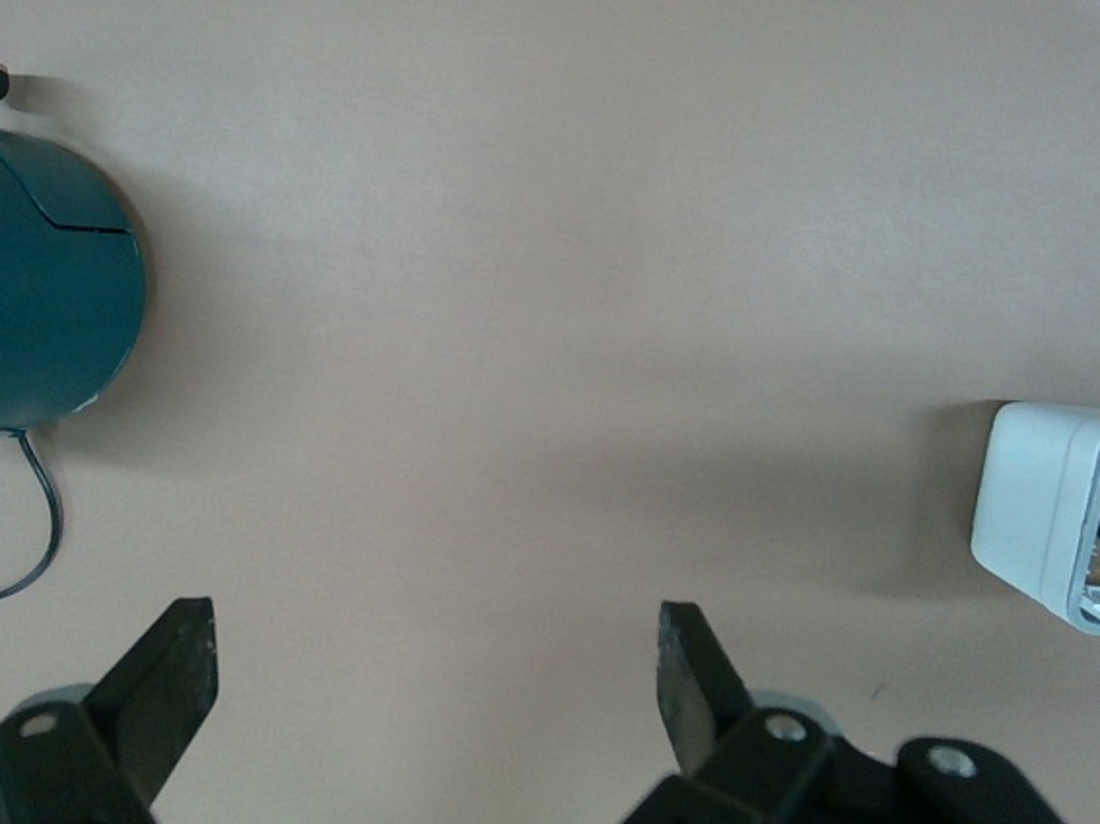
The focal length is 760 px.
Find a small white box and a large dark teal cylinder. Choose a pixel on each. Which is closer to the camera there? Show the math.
Small white box: pixel (1036, 514), depth: about 54.9 cm
Large dark teal cylinder: pixel (0, 280), depth: about 42.8 cm
Compare the depths: 42.8 < 54.9
Closer: large dark teal cylinder
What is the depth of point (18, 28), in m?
0.583
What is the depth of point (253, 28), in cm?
58.2
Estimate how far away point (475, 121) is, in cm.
59.0
